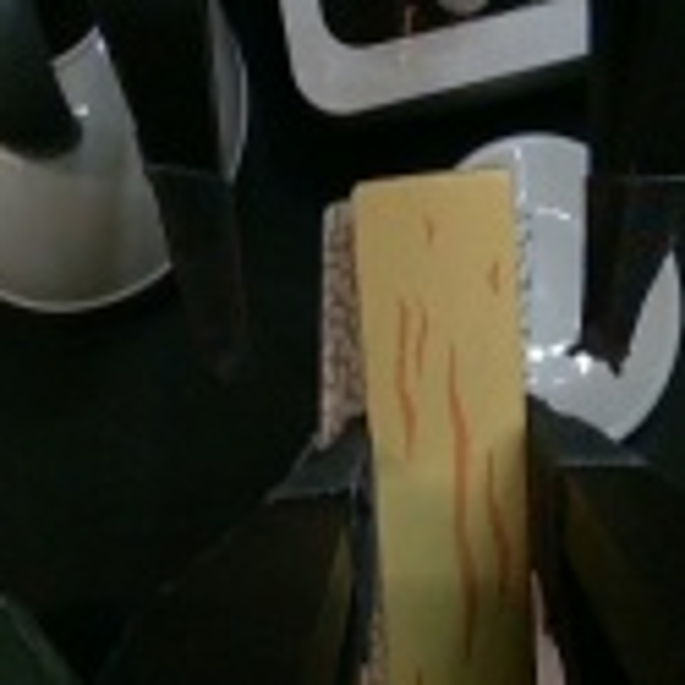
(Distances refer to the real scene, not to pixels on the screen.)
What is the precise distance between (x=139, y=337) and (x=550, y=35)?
0.170 meters

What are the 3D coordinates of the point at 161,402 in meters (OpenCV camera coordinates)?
(-0.062, 0.016, 0.305)

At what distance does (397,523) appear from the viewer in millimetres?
128

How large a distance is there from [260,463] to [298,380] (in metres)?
0.026

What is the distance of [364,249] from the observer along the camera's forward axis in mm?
127

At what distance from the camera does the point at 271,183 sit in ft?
1.091

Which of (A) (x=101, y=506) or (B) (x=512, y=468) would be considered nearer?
(B) (x=512, y=468)

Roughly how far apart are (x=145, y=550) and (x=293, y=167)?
12.1 cm

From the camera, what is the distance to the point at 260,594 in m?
0.091

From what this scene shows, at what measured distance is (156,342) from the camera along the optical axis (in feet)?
1.026

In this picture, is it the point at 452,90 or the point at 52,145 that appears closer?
the point at 52,145

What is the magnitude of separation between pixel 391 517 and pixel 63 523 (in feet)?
0.636

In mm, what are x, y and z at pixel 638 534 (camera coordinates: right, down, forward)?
(34, 16, 96)

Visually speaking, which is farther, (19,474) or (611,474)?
(19,474)

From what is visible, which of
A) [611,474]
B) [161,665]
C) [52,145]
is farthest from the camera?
[52,145]

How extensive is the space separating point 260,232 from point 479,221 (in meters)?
0.208

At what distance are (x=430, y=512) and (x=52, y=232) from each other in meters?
0.198

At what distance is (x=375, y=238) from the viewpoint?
0.415 ft

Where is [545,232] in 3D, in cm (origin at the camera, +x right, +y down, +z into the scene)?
(7.6, -3.1, 31.7)

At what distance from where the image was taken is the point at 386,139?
0.336 meters

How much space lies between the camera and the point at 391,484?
12.8 centimetres

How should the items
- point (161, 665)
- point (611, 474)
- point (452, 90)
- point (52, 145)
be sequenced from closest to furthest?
point (161, 665)
point (611, 474)
point (52, 145)
point (452, 90)

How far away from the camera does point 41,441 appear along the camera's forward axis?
30.2cm
